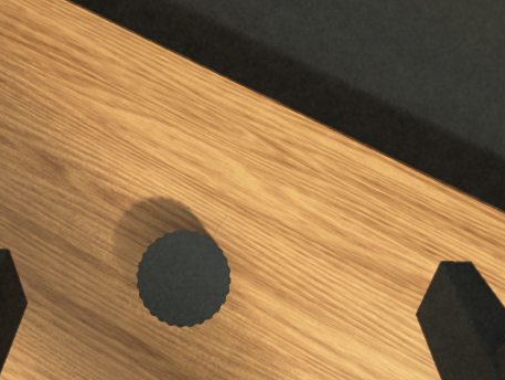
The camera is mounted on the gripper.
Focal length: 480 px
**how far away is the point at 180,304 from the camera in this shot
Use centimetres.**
around 24.9 centimeters

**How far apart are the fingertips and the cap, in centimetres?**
around 15.0 centimeters

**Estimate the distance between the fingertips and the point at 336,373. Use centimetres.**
around 18.4 centimeters

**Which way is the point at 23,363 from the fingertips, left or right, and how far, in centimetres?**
left 10.5 centimeters

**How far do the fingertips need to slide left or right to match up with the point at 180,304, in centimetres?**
left 1.9 centimeters

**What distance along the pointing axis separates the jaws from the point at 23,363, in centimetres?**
around 7.1 centimeters

